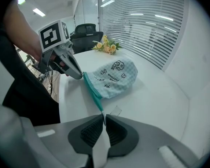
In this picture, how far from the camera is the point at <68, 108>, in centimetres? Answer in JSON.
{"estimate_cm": 14.6}
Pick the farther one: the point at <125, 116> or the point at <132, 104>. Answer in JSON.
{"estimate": "point at <132, 104>"}
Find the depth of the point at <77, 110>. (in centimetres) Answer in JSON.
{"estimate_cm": 14.6}
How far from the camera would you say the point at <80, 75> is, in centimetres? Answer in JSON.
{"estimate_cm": 19.4}
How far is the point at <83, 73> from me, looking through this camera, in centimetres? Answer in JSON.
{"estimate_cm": 20.7}
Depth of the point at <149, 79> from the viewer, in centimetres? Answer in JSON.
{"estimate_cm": 23.7}
